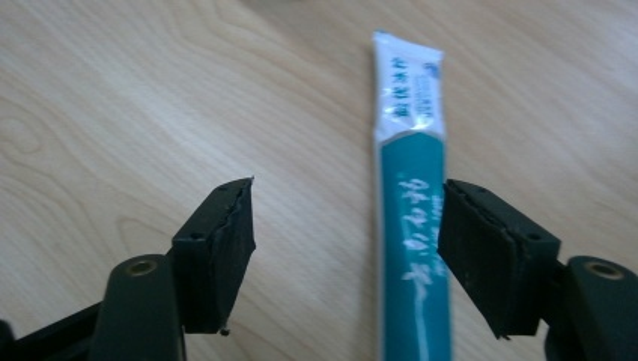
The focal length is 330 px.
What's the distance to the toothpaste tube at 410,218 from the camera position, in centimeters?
About 14.4 cm
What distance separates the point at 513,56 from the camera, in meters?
About 0.220 m
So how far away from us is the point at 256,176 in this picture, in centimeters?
About 16.5 cm
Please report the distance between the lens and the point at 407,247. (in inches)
About 5.5 in
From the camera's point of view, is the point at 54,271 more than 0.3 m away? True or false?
False
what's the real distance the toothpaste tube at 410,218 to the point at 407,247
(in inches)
About 0.5 in
